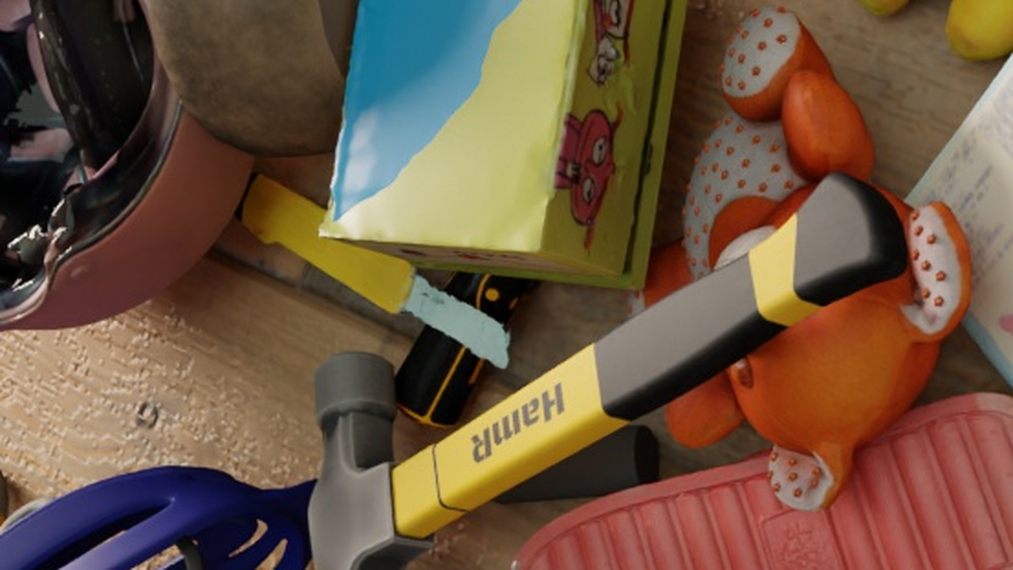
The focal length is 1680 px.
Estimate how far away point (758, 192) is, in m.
0.61
